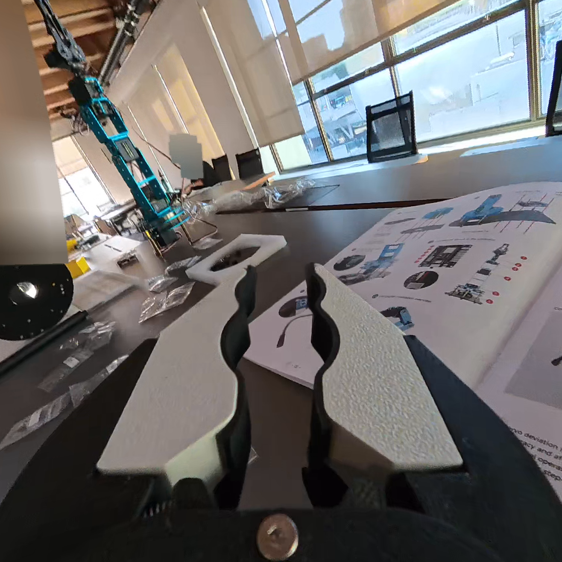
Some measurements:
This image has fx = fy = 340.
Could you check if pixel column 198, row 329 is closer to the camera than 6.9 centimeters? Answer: no
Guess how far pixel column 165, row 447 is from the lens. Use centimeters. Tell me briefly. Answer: The estimated depth of pixel column 165, row 447 from the camera is 7 centimeters.
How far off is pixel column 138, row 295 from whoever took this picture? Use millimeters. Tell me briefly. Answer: Pixel column 138, row 295 appears at a camera distance of 559 millimeters.
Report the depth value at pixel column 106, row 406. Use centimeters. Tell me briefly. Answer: Seen from the camera, pixel column 106, row 406 lies at a depth of 7 centimeters.
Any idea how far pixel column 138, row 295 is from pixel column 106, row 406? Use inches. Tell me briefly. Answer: The distance separating pixel column 138, row 295 and pixel column 106, row 406 is roughly 21 inches.
